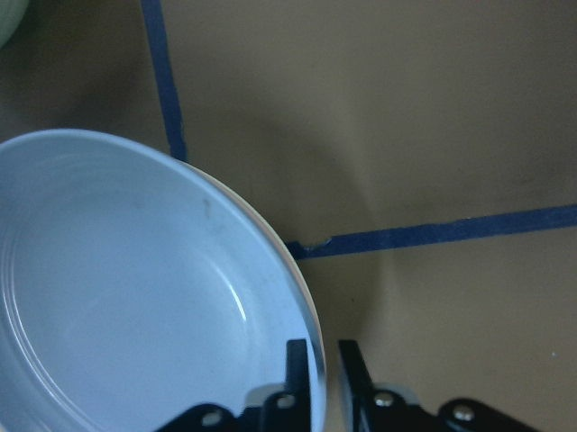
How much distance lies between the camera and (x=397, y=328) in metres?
0.209

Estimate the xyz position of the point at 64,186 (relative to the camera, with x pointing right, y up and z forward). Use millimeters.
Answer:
(-104, 14, 193)

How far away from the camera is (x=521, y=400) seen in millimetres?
204

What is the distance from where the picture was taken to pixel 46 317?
0.727 feet

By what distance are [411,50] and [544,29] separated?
0.056 m

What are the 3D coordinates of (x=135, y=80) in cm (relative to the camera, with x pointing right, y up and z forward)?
(-8.0, 7.0, 21.6)

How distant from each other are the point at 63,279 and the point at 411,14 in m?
0.213

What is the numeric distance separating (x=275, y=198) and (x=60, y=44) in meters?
0.140

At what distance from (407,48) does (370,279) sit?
11.0 centimetres

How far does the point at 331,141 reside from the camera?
0.202 metres

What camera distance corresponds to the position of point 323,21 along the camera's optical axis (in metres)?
0.195

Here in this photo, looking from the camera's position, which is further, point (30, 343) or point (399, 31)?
point (30, 343)

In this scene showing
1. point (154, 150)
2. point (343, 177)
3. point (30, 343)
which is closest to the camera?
point (154, 150)

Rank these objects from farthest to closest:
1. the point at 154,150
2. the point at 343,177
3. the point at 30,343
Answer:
1. the point at 30,343
2. the point at 343,177
3. the point at 154,150

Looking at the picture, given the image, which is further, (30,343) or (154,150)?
(30,343)

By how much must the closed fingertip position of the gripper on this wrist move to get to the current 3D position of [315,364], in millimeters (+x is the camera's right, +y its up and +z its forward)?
(-1, -4, 14)

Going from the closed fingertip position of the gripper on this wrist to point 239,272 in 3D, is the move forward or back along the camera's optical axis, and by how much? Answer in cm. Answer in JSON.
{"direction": "forward", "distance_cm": 3.7}

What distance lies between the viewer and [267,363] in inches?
7.96

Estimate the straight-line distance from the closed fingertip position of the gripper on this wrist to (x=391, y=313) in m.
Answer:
0.063

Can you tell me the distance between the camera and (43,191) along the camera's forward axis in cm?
19.4

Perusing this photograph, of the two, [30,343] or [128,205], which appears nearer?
[128,205]

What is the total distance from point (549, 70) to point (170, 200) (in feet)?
0.575

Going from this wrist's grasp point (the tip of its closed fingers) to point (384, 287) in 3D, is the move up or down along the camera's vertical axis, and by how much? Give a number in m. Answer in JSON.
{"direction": "up", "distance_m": 0.022}

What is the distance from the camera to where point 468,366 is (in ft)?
0.675

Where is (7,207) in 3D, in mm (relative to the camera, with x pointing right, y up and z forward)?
(-134, 4, 197)

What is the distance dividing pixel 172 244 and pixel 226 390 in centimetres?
7.9

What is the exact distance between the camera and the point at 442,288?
0.202 metres
